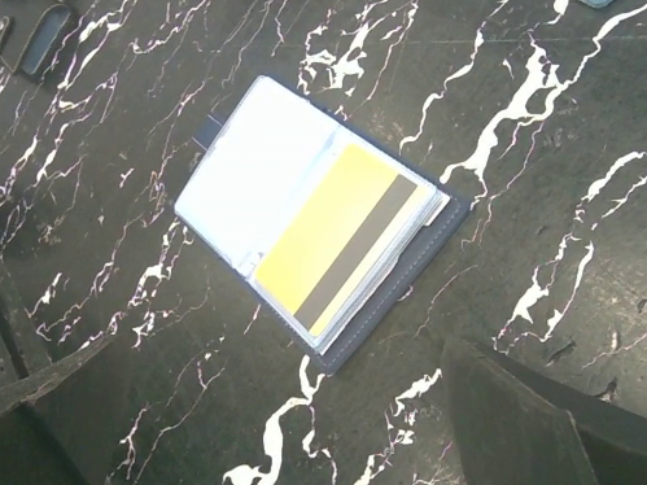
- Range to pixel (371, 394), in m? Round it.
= 0.26
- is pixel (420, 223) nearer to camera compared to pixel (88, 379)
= No.
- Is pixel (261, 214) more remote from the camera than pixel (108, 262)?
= No.
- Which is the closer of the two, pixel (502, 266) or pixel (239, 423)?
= pixel (502, 266)
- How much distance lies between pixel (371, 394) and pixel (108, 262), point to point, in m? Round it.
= 0.21
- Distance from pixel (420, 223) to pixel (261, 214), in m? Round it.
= 0.09
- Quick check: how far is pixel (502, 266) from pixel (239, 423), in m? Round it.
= 0.15
